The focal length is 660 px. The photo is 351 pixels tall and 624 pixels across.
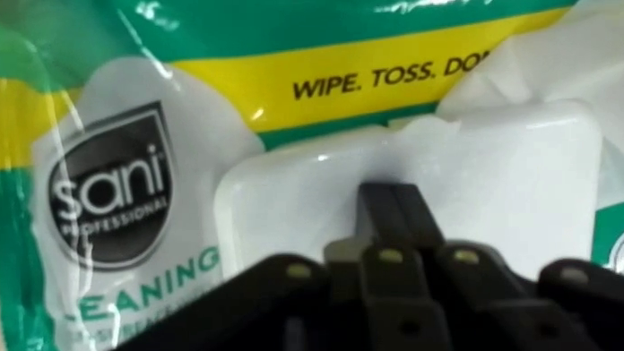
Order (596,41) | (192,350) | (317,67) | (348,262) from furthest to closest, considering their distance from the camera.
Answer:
(596,41) > (317,67) > (348,262) > (192,350)

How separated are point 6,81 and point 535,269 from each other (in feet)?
0.477

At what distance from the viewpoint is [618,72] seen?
180 millimetres

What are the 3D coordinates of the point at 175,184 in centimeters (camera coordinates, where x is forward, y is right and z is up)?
(15.0, -3.2, -0.2)

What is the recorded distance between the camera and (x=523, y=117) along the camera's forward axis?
0.571 ft

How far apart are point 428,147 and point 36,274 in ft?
0.327

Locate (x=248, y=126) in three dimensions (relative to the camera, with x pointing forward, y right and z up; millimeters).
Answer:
(157, -15, 12)

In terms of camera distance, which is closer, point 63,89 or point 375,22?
point 63,89

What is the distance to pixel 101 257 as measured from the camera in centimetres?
14.7

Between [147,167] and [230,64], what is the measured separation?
30mm

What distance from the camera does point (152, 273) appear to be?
0.152 m

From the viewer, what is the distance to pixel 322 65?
0.159 metres

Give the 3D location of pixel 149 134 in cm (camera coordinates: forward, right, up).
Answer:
(14.5, -3.6, 0.9)

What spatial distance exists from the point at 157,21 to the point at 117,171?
0.034 metres

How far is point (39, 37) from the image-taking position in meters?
0.133

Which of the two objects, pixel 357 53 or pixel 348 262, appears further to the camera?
pixel 357 53

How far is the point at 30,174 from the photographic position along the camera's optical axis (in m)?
0.142

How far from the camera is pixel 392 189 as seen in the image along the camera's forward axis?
163 millimetres

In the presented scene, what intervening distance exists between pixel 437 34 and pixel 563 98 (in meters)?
0.041

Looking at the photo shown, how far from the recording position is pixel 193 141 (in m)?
0.150

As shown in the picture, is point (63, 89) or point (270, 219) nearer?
point (63, 89)

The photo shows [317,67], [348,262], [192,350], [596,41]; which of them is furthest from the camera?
[596,41]
